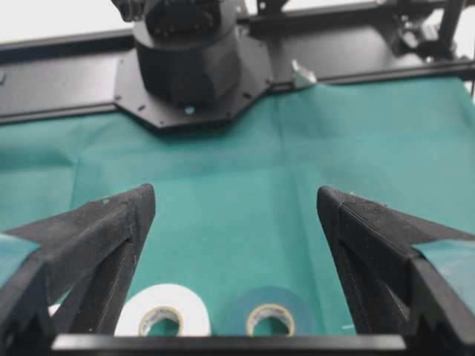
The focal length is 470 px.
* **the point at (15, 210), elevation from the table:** 0 cm
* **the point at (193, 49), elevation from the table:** 9 cm
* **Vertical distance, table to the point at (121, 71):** 2 cm
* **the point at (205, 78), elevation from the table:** 5 cm
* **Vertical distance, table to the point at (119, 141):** 0 cm
